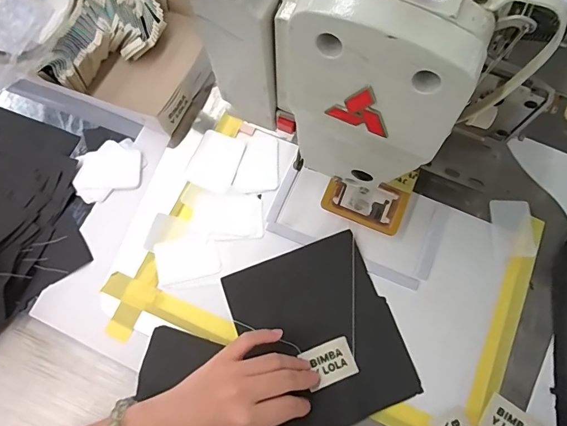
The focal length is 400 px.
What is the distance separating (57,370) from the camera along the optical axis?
0.40m

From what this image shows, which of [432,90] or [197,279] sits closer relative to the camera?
[432,90]

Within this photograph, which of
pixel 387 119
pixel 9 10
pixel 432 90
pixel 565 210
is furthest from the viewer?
pixel 9 10

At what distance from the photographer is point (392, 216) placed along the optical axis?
15.57 inches

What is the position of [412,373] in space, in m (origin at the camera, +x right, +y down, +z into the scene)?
(0.121, 0.150, 0.374)

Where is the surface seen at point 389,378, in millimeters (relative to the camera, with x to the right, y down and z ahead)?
(99, 154, 372)

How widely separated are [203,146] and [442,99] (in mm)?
301

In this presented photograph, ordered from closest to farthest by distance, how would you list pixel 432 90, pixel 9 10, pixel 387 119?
pixel 432 90 < pixel 387 119 < pixel 9 10

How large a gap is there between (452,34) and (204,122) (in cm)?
32.4

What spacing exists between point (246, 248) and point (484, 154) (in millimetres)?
261

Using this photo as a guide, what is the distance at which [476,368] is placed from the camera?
373 mm

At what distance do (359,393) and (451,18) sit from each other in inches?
12.29

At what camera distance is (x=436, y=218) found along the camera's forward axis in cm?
41.5

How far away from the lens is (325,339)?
14.95 inches

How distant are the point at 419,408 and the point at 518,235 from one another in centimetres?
20.0

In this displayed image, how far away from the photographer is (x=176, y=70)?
0.49 meters

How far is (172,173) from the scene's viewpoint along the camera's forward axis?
43.5 cm

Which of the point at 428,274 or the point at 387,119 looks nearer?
the point at 387,119

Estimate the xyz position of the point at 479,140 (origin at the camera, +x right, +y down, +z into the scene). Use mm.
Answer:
(202, -74, 408)

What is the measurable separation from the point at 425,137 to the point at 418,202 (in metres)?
0.21

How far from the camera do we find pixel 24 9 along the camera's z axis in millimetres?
494

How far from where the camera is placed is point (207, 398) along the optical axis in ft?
1.01

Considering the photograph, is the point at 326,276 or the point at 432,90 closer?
the point at 432,90
